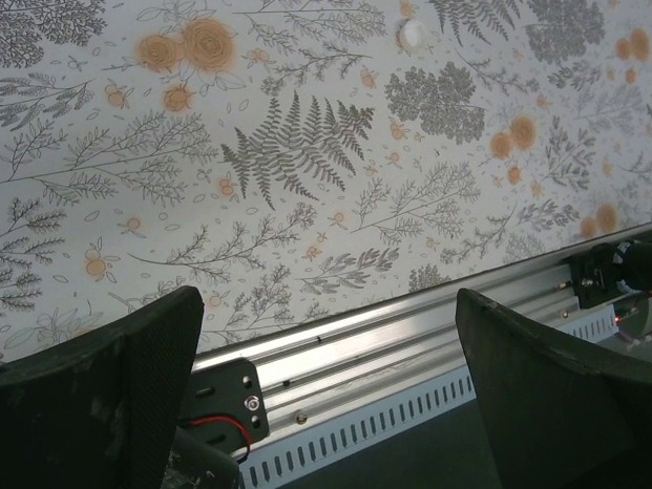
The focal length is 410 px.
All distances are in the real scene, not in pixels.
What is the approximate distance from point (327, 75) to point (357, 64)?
36 mm

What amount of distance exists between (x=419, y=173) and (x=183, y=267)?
25.1cm

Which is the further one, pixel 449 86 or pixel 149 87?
pixel 449 86

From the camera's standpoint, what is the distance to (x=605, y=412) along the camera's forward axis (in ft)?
0.23

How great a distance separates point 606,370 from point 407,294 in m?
0.35

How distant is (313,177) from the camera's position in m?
0.38

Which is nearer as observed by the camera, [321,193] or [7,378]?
[7,378]

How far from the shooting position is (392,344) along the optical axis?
41.1 cm

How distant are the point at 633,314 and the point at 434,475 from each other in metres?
0.38

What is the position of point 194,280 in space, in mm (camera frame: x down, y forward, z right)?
(30, 337, -108)

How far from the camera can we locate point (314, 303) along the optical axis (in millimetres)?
379

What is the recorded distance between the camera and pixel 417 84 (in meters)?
0.43

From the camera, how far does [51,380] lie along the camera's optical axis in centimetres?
7.0

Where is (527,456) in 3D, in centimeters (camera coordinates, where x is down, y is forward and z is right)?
(5.1, 9.8, 4.8)

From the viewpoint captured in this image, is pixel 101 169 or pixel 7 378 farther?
pixel 101 169

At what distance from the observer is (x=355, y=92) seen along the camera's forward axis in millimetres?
401

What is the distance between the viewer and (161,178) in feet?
1.08

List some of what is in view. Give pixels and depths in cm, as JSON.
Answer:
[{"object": "metal rail", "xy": [412, 342], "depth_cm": 42.1}]
